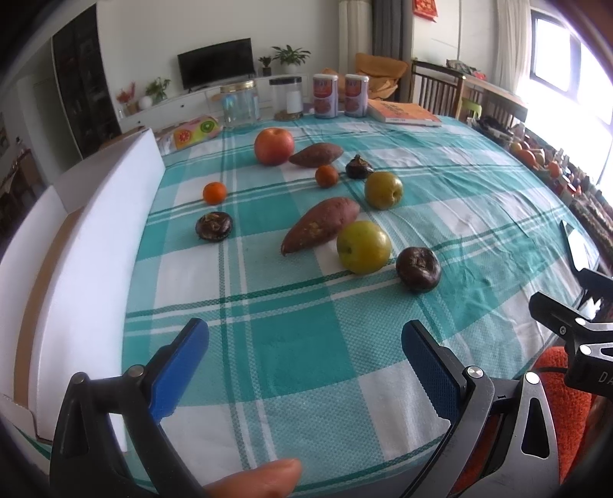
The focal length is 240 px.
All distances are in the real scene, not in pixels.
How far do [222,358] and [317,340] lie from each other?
81mm

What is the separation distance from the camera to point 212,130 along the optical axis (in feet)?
1.56

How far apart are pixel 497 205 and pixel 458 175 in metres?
0.10

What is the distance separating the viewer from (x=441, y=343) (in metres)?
0.17

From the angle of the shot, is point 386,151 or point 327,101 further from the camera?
point 327,101

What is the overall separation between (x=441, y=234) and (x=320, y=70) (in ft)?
9.72

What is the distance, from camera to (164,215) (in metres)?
0.30

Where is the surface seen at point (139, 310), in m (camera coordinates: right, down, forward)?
(-0.174, 0.061, 0.202)

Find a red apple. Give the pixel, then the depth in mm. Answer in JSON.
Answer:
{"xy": [274, 146], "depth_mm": 347}

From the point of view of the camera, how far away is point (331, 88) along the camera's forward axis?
482mm

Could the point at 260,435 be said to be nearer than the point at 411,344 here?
No

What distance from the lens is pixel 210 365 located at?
0.17 metres

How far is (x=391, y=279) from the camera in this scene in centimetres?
21.9

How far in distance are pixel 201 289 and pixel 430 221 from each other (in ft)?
0.92

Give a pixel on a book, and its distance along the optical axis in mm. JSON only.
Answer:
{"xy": [402, 113], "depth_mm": 532}

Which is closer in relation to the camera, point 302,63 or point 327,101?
point 327,101

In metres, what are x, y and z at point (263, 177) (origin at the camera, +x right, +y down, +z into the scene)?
(-0.063, -0.117, 0.350)

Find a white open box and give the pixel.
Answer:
[96, 245]

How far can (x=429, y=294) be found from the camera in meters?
0.20

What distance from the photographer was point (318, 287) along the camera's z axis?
218 millimetres

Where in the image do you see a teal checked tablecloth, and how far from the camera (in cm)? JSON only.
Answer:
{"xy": [291, 345], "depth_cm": 18.2}
